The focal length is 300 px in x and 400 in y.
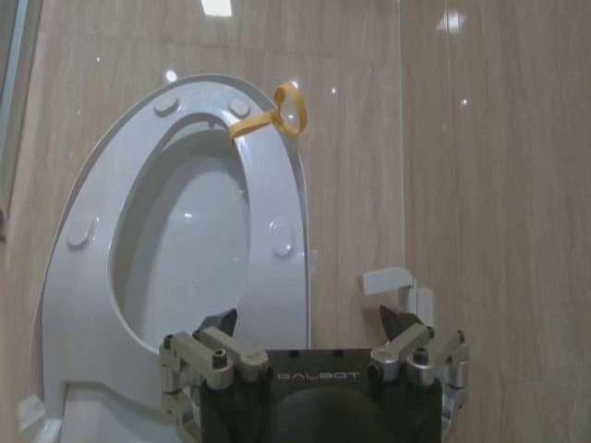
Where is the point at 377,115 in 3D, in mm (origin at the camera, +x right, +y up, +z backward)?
(227, 241, -862)

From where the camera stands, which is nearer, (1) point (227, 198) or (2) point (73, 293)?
(2) point (73, 293)

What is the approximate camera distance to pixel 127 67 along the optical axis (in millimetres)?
847

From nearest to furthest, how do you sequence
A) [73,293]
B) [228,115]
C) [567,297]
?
[567,297] → [73,293] → [228,115]

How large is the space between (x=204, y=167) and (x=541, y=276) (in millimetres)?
532

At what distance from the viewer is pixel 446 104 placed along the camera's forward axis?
627 millimetres

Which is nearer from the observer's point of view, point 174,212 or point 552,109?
point 552,109

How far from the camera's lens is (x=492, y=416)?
1.457ft

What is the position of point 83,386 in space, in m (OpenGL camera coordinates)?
(-0.304, -0.169, -0.419)

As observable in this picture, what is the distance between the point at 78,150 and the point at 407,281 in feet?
2.87

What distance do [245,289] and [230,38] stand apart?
68.5 centimetres

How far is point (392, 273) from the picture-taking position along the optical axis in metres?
0.66

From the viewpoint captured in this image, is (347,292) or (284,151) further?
(347,292)

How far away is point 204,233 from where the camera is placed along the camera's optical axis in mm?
525

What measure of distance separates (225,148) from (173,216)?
131mm

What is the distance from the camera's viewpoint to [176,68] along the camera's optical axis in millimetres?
856

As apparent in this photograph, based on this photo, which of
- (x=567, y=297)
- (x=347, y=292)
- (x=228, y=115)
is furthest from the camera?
(x=347, y=292)

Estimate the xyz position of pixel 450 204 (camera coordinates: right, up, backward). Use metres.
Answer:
(0.302, 0.034, -0.595)

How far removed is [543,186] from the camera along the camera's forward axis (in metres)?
0.38

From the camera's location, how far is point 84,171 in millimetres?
490

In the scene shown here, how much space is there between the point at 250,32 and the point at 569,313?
87.4 cm

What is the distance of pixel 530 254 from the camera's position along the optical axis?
0.39 m

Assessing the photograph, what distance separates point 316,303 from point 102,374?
483 millimetres
